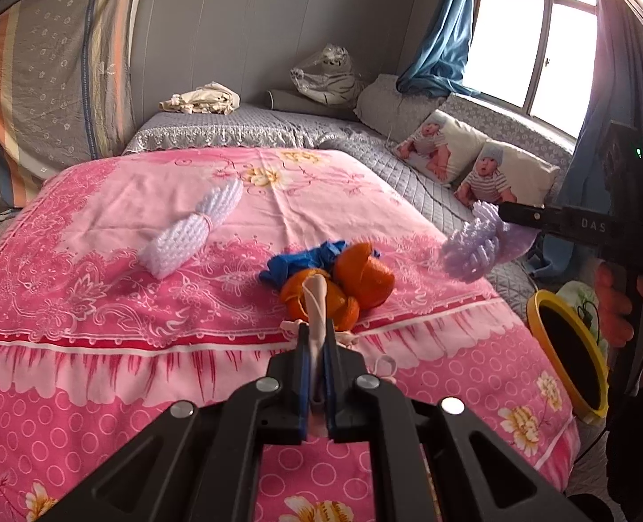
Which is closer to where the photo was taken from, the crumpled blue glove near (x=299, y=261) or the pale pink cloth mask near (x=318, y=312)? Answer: That's the pale pink cloth mask.
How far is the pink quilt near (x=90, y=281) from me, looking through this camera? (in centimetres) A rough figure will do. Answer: It's roughly 20 cm from the lens.
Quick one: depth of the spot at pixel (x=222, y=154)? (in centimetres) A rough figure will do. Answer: The depth is 50 cm.
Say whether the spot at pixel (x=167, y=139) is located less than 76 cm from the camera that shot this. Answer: no
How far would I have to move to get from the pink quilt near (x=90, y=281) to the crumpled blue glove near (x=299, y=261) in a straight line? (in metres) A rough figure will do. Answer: Roughly 0.21 m.
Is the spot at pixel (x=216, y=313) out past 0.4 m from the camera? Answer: no
